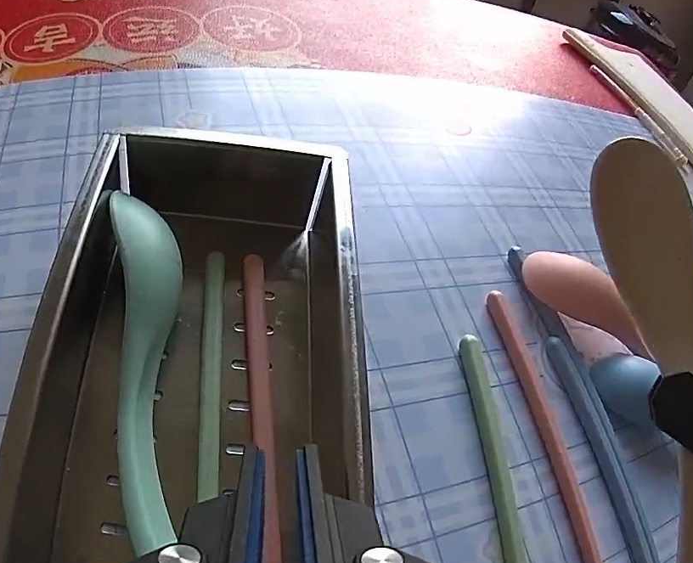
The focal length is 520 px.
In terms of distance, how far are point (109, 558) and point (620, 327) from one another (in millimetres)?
233

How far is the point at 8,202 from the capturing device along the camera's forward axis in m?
0.200

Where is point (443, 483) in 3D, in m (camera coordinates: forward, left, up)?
(0.175, -0.036, -0.071)

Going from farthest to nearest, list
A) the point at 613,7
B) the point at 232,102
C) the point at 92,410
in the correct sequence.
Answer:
1. the point at 613,7
2. the point at 232,102
3. the point at 92,410

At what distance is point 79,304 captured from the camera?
5.92 inches

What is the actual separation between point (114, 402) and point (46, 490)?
4.2 cm

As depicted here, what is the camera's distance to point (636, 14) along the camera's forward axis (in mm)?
1131

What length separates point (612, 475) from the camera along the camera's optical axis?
0.189 metres

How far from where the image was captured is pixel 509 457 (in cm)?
18.8

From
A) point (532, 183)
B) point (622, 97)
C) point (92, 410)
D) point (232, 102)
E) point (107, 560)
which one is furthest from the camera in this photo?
point (622, 97)

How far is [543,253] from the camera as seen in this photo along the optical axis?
0.245 m

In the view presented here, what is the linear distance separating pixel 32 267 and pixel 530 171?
285 mm

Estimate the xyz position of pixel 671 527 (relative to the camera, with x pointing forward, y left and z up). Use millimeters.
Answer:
(186, -153, -106)

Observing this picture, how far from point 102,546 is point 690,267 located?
0.201 m

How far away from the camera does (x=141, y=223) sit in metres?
0.169

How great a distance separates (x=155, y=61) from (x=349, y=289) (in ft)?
0.749

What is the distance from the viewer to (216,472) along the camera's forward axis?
15.4 centimetres

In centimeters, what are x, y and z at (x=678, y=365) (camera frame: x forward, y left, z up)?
(13.9, -10.5, -2.3)

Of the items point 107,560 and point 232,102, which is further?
point 232,102

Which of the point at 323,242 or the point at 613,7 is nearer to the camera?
the point at 323,242

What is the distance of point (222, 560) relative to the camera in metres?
0.076

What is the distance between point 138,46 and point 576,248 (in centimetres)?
30.0

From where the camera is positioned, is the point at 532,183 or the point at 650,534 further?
the point at 532,183
